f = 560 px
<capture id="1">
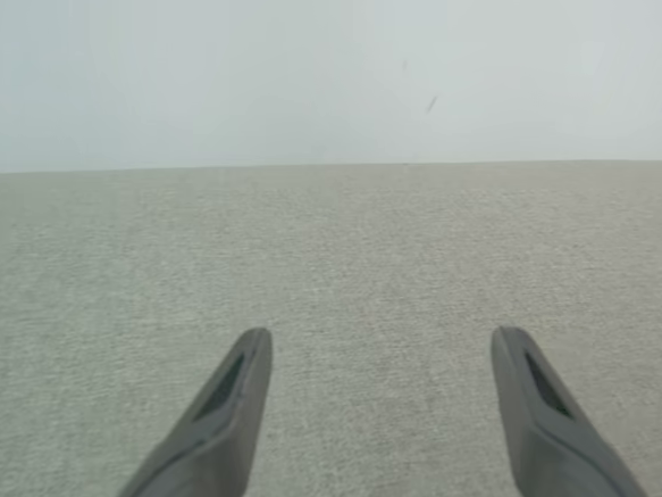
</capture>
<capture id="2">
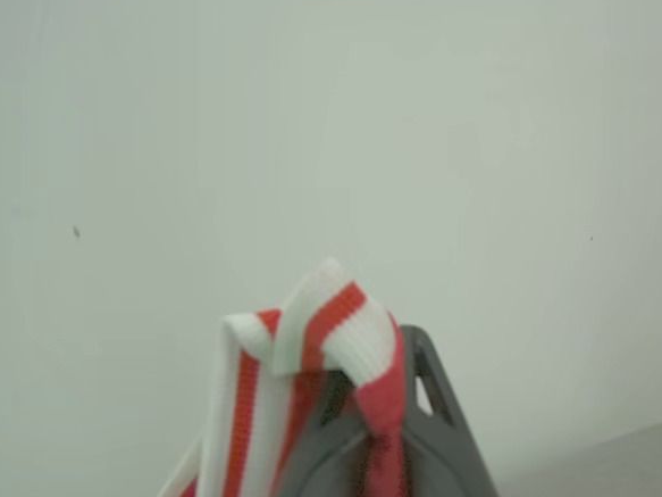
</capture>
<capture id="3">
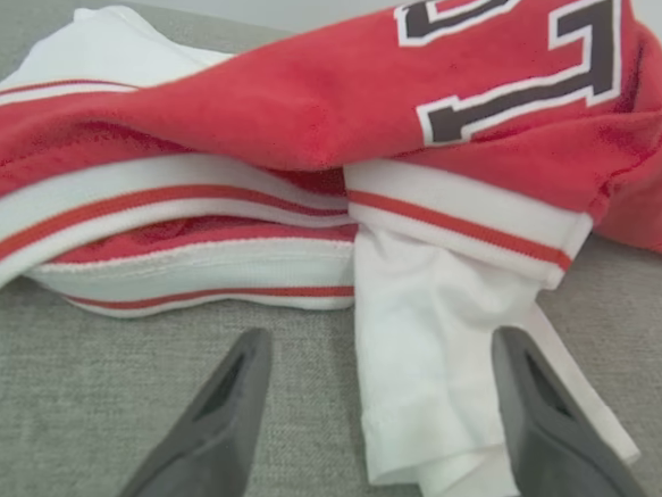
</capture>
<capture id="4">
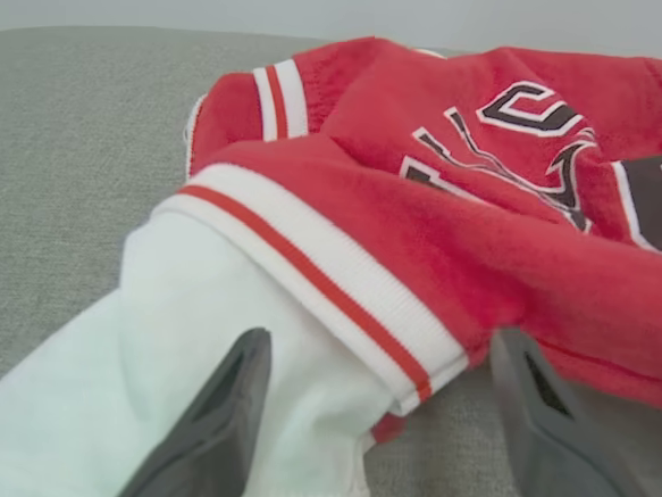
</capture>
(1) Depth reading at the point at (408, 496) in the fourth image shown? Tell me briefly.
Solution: Roughly 12.9 centimeters from the viewpoint.
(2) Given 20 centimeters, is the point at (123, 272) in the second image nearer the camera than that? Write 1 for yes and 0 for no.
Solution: 0
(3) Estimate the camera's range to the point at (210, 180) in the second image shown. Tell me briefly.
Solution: Roughly 46.0 centimeters from the viewpoint.
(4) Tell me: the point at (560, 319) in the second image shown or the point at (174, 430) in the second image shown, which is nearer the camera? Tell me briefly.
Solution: the point at (174, 430) in the second image shown
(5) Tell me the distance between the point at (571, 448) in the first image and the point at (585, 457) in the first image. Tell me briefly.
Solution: About 0.2 centimeters.
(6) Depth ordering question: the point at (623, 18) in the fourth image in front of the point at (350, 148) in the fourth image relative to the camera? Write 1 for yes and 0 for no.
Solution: 0
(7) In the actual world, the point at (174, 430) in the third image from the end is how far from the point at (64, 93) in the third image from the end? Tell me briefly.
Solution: Looks like 27.2 centimeters.
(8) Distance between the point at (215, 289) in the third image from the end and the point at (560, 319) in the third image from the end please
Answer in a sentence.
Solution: It's about 38.9 centimeters.
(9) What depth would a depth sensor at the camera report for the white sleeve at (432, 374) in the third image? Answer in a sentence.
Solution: The white sleeve at (432, 374) in the third image sits about 13.3 centimeters away.
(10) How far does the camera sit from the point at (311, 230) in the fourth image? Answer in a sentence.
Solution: The camera is 12.1 centimeters from the point at (311, 230) in the fourth image.
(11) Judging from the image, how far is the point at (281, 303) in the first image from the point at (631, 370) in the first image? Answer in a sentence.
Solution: I'd say 14.5 centimeters.
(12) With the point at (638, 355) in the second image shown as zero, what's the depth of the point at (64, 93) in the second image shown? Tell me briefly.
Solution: -24.4 centimeters, approximately.
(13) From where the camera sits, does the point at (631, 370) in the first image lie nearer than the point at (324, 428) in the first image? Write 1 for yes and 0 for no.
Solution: 0
